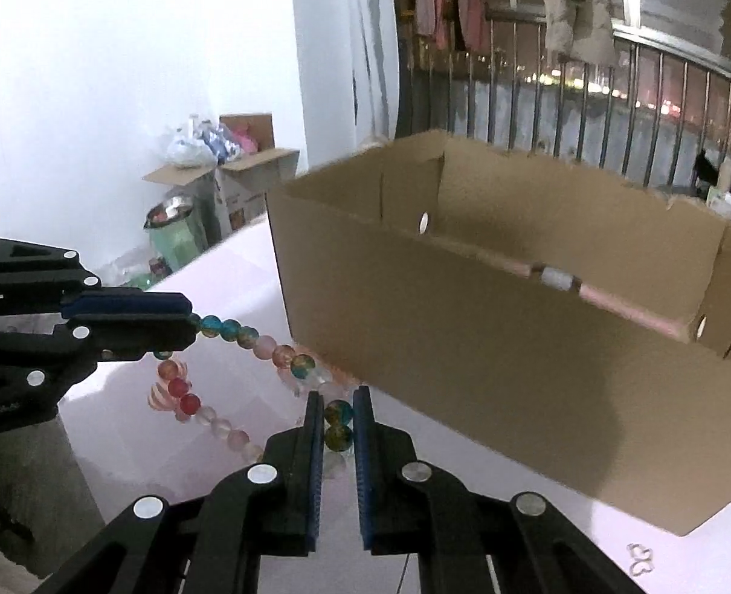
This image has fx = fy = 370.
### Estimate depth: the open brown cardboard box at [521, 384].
About 14.7 cm.

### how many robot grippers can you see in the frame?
two

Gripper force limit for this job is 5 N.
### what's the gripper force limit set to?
5 N

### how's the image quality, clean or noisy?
a bit grainy and washed out

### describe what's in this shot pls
Two black grippers hold a multicoloured beaded loop above a pale table beside an open cardboard box, with a railing and another box of bags in the background.

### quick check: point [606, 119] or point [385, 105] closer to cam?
Point [385, 105].

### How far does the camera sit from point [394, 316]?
About 17.7 cm.

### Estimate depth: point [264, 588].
About 12.5 cm.

